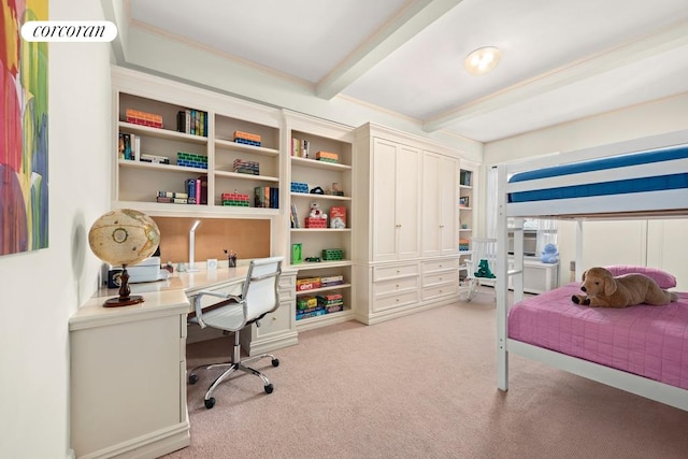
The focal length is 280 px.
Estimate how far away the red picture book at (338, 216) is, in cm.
349.7
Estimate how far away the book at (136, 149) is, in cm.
227.1
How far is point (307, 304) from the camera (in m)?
3.162
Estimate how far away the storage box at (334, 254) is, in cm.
351.2
